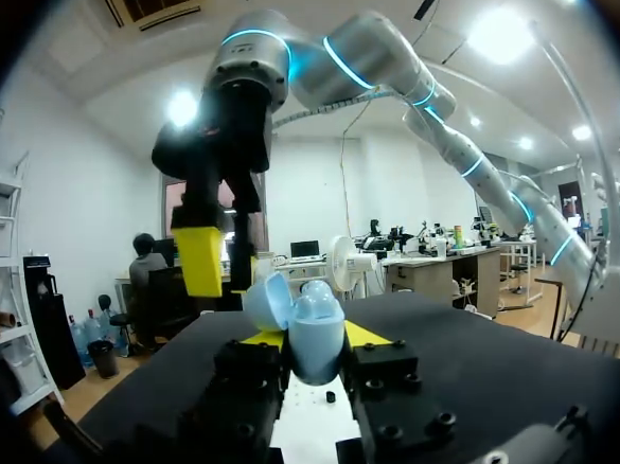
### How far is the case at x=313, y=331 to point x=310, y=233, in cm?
About 272.2 cm.

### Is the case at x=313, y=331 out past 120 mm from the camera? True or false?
False.

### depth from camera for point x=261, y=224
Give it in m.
About 2.779 m.

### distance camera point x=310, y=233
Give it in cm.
About 280.5 cm.

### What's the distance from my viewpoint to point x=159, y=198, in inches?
About 114.9 in.

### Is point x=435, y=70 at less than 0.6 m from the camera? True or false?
False.

